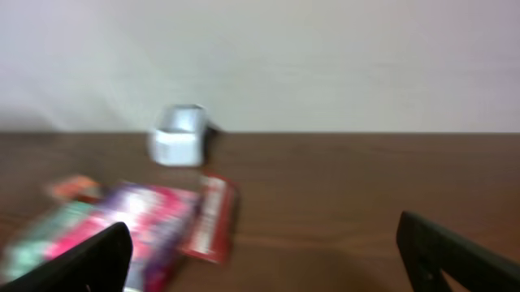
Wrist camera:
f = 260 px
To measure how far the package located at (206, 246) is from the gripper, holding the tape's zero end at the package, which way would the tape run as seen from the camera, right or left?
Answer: right
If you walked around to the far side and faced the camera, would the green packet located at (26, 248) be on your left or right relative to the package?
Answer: right
